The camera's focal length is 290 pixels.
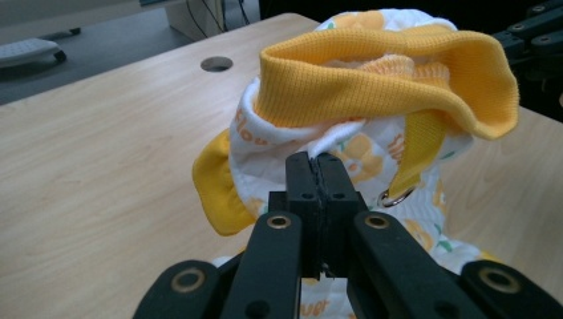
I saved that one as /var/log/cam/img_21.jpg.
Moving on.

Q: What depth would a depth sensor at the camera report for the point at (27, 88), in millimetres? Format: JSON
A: {"answer_mm": 1290}
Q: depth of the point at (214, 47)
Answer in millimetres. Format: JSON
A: {"answer_mm": 482}
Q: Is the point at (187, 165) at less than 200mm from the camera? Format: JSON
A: {"answer": false}
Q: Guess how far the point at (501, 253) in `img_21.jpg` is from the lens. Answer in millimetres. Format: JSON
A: {"answer_mm": 242}
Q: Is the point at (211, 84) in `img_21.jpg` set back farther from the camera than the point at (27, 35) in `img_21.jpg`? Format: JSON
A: {"answer": false}
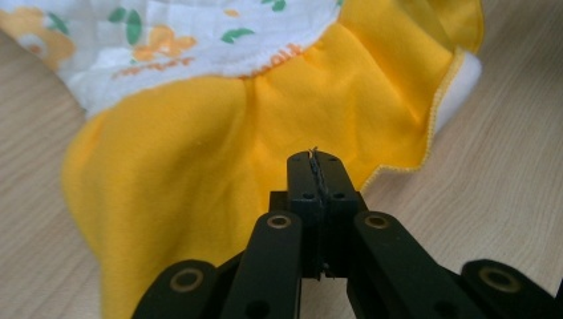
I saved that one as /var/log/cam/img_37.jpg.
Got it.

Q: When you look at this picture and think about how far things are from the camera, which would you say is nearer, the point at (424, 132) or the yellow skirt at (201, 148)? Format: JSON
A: {"answer": "yellow skirt at (201, 148)"}
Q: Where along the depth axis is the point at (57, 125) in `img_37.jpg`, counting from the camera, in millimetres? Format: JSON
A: {"answer_mm": 120}
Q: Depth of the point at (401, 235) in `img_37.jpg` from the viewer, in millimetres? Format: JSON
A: {"answer_mm": 63}
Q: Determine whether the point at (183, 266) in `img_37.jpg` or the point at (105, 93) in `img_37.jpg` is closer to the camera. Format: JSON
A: {"answer": "point at (183, 266) in `img_37.jpg`"}
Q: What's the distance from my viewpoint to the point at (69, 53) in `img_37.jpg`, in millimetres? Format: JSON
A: {"answer_mm": 118}
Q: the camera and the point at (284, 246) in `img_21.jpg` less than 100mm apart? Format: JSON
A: {"answer": true}
